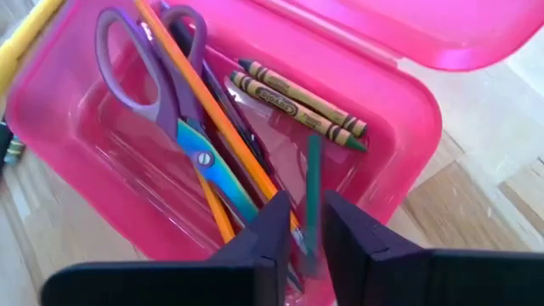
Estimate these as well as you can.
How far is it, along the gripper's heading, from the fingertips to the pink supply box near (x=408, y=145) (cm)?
roughly 4.0 cm
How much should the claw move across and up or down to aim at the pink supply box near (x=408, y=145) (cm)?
right: 5.8 cm, up: 0.9 cm
